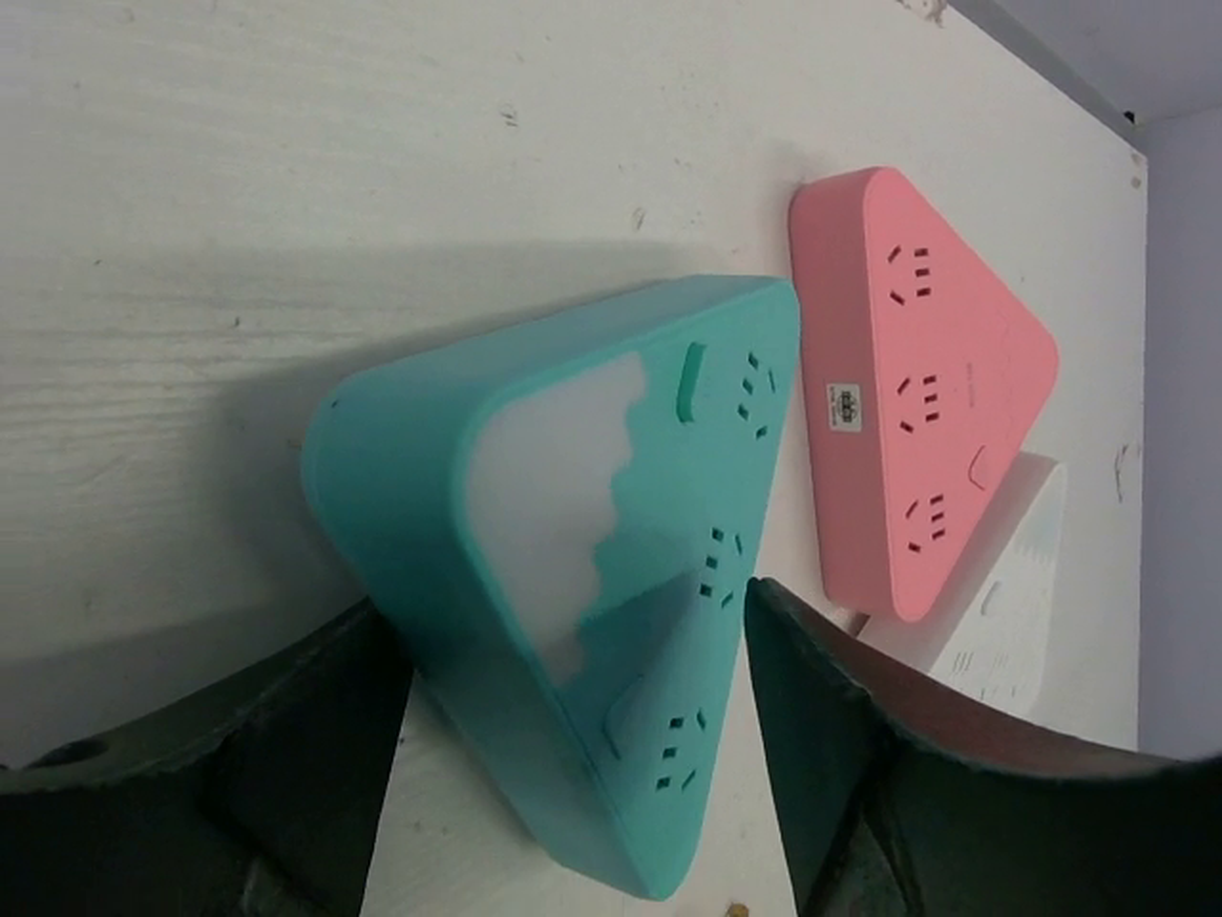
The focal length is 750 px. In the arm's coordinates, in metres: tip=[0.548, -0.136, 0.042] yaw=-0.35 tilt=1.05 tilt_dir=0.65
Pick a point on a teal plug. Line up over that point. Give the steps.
Teal plug: at (541, 491)
Going straight down, the gripper lands at: (582, 587)
Gap right in the picture ≈ -0.027 m
Gap up in the picture ≈ 0.021 m
Picture right, in the arm's axes = (cos(yaw), sin(yaw)) = (cos(-0.35), sin(-0.35)) = (0.939, -0.343)
Picture up, in the arm's axes = (-sin(yaw), cos(yaw)) = (0.343, 0.939)
Move = gap right × picture right + gap up × picture up = -0.027 × (0.939, -0.343) + 0.021 × (0.343, 0.939) = (-0.018, 0.029) m
Goal = tip + move = (0.548, -0.136) + (-0.018, 0.029) = (0.530, -0.107) m
Length of the move = √((-0.018)² + 0.029²) = 0.034 m
Lined up before the move (within 0.02 m)? 0.034 ≥ 0.02, so no
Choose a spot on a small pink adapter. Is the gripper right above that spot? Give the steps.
Small pink adapter: at (927, 362)
Going straight down, the gripper lands at: (582, 587)
Gap right in the picture ≈ 0.145 m
Gap up in the picture ≈ 0.056 m
Picture right, in the arm's axes = (cos(yaw), sin(yaw)) = (cos(-0.35), sin(-0.35)) = (0.939, -0.343)
Picture up, in the arm's axes = (-sin(yaw), cos(yaw)) = (0.343, 0.939)
Move = gap right × picture right + gap up × picture up = 0.145 × (0.939, -0.343) + 0.056 × (0.343, 0.939) = (0.155, 0.003) m
Goal = tip + move = (0.548, -0.136) + (0.155, 0.003) = (0.703, -0.133) m
Length of the move = √(0.155² + 0.003²) = 0.155 m
Lined up (within 0.02 m)? 0.155 ≥ 0.02, so no
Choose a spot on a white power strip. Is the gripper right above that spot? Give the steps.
White power strip: at (982, 640)
Going straight down, the gripper lands at: (582, 587)
Gap right in the picture ≈ 0.198 m
Gap up in the picture ≈ -0.046 m
Picture right, in the arm's axes = (cos(yaw), sin(yaw)) = (cos(-0.35), sin(-0.35)) = (0.939, -0.343)
Picture up, in the arm's axes = (-sin(yaw), cos(yaw)) = (0.343, 0.939)
Move = gap right × picture right + gap up × picture up = 0.198 × (0.939, -0.343) + (-0.046) × (0.343, 0.939) = (0.170, -0.111) m
Goal = tip + move = (0.548, -0.136) + (0.170, -0.111) = (0.718, -0.247) m
Length of the move = √(0.170² + (-0.111)²) = 0.203 m
Lined up (within 0.02 m)? 0.203 ≥ 0.02, so no
